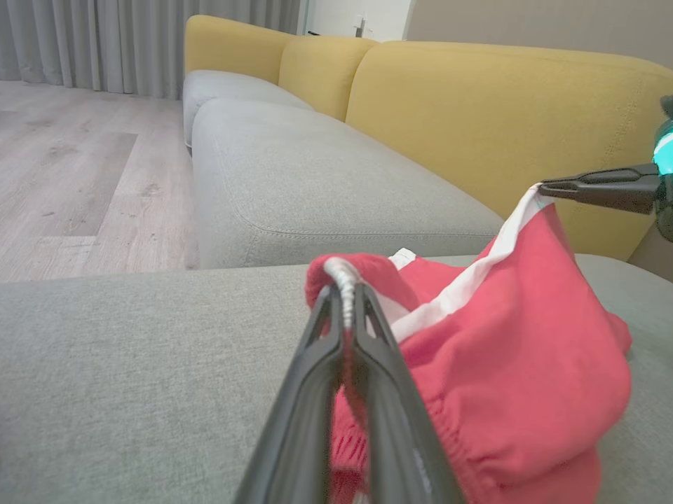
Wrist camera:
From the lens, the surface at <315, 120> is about 45 inches away.
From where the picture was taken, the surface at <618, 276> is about 18 inches away.
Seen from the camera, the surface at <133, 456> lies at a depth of 5 inches.
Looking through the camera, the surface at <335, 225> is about 20 inches away.
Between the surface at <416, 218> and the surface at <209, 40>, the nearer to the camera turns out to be the surface at <416, 218>.
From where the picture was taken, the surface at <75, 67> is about 105 inches away.
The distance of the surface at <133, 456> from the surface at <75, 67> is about 138 inches.
